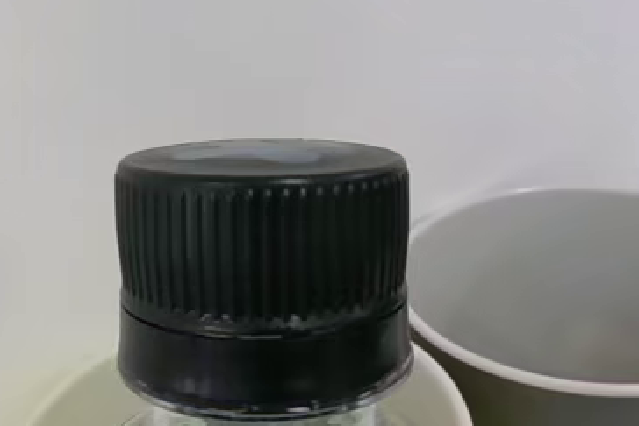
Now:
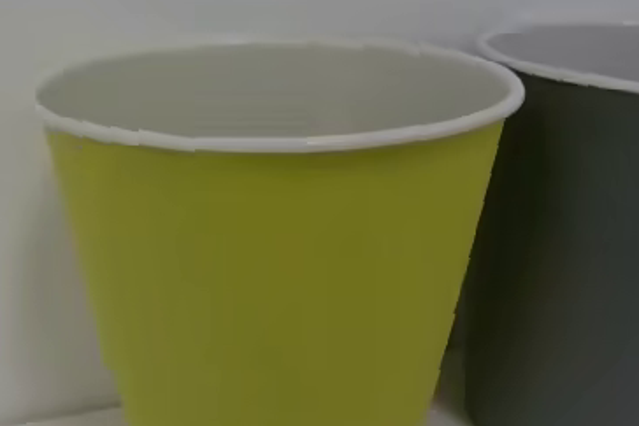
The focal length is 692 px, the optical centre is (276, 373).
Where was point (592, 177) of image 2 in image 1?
out of view
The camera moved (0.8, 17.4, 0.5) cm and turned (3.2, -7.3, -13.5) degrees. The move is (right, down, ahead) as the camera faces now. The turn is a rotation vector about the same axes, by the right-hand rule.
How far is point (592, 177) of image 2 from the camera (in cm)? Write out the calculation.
Match in image 1: out of view, so can't triangulate
Depth by eye ≈ 31.7 cm
